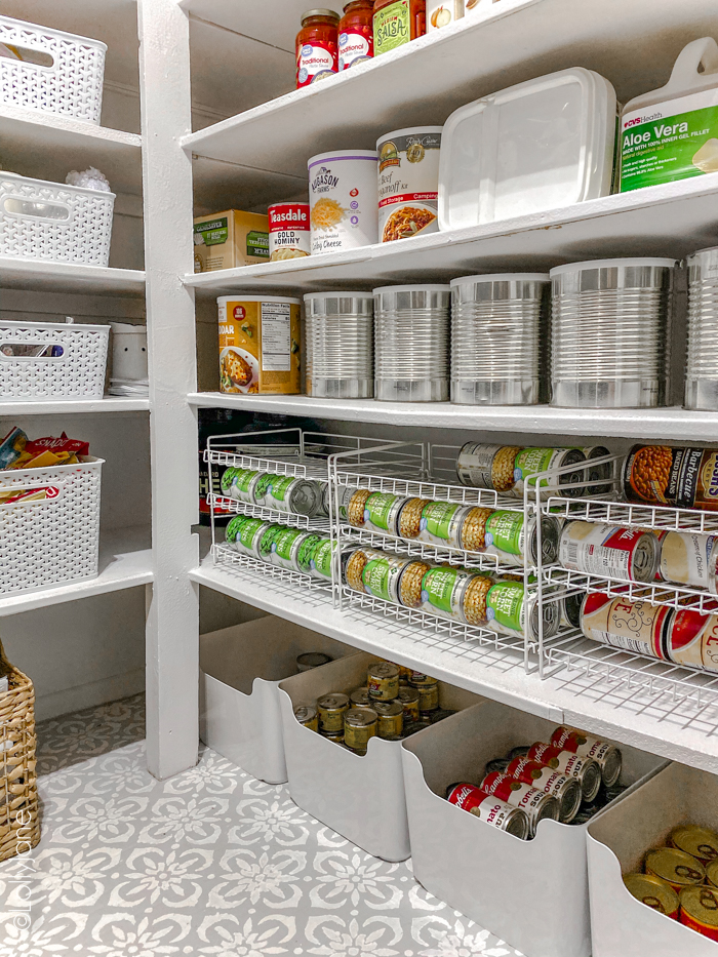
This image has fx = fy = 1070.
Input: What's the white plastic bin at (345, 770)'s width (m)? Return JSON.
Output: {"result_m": 0.29}
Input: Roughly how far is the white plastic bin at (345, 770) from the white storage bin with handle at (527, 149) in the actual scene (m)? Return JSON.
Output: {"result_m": 0.86}
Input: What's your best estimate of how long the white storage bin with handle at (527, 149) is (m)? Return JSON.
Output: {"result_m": 0.23}
